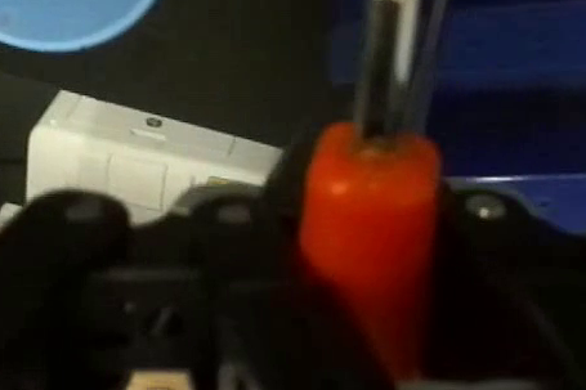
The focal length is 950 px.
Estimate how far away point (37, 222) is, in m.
0.119
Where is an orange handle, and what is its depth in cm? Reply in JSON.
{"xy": [374, 182], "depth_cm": 11.7}
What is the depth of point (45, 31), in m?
0.314
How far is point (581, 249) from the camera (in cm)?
12.1
